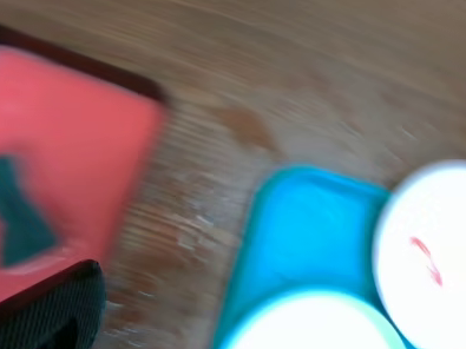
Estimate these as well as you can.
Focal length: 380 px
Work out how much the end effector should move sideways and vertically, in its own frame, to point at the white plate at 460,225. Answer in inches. Right by 7 inches and down by 7 inches
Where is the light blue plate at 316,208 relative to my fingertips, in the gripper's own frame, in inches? Right by 1 inch, down by 6 inches and forward by 10 inches
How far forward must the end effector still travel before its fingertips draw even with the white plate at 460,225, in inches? 10 inches
